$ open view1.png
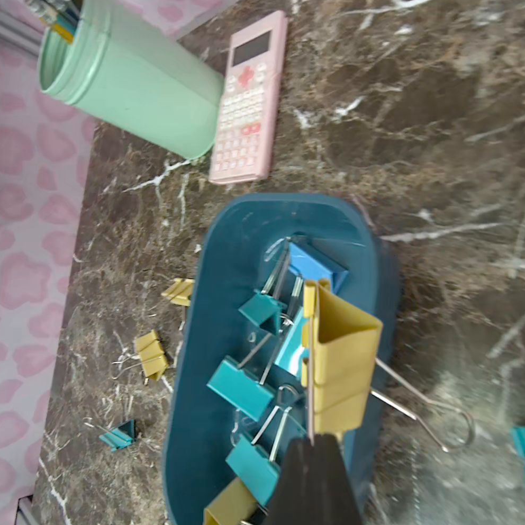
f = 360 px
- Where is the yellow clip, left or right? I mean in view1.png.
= left
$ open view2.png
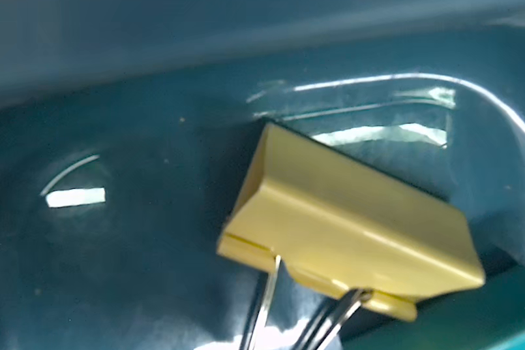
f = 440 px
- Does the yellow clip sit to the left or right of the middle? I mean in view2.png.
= right
